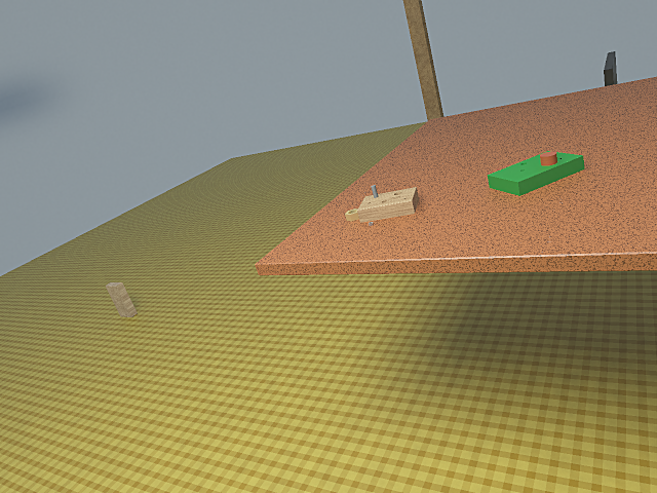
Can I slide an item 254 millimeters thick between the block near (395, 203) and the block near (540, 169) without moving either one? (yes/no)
no
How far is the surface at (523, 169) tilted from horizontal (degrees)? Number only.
0
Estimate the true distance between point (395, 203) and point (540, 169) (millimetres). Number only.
302
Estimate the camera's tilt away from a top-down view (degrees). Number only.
69
